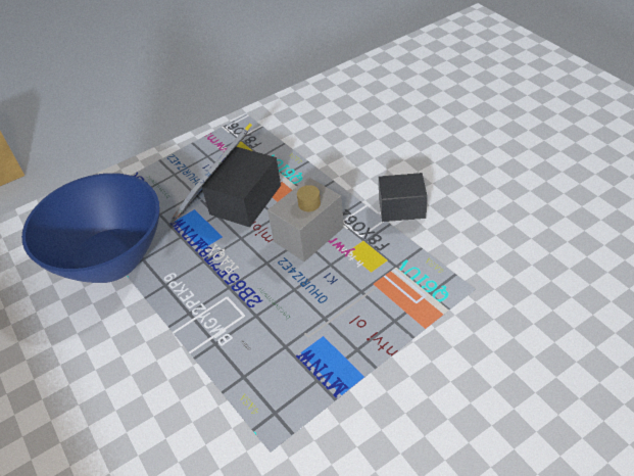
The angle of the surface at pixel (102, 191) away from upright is 25 degrees.
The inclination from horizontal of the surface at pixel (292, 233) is 90 degrees.
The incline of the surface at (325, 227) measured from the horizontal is 90 degrees.
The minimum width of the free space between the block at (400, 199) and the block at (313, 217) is 44 mm.
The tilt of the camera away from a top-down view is 43 degrees.
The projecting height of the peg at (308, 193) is 16 mm.
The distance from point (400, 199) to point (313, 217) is 103 mm.
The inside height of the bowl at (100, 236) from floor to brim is 56 mm.
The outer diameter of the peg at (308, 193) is 24 mm.
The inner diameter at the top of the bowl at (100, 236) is 137 mm.
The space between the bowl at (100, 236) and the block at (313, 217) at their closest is 114 mm.
